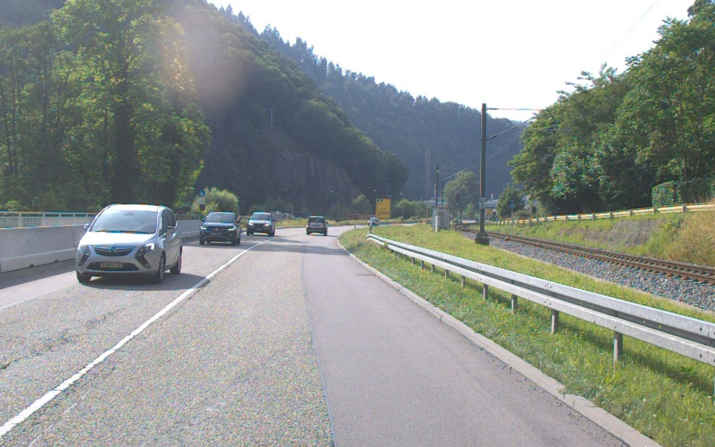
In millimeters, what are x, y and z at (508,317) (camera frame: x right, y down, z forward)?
(2099, 1239, 11766)

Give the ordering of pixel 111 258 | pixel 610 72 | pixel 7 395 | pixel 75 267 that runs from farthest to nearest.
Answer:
1. pixel 610 72
2. pixel 75 267
3. pixel 111 258
4. pixel 7 395

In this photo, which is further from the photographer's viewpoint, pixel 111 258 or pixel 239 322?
pixel 111 258

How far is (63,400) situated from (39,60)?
51.5 m

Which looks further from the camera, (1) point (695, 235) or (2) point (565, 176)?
(2) point (565, 176)

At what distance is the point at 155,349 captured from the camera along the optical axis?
9.64m

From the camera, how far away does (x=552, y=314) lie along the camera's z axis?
35.1 feet

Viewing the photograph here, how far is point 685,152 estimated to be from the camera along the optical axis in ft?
147

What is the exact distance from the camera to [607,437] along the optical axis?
5986mm

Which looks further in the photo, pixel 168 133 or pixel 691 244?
pixel 168 133

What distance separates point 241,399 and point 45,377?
7.00 feet

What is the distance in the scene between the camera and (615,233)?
149 ft

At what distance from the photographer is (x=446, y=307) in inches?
532

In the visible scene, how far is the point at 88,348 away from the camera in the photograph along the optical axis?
9.66 meters

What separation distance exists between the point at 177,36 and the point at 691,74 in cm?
3283

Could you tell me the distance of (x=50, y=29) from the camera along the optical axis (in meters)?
54.6

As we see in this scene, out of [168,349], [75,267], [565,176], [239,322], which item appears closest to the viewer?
[168,349]

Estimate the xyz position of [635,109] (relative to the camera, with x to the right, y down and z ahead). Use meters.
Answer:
(15.25, -5.96, 46.44)

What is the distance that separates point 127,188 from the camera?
57.8m

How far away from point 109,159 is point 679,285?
4558 centimetres

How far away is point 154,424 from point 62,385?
5.42ft

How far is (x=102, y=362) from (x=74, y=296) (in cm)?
690

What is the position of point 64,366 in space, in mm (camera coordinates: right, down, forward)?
(-2990, 1388, 8510)
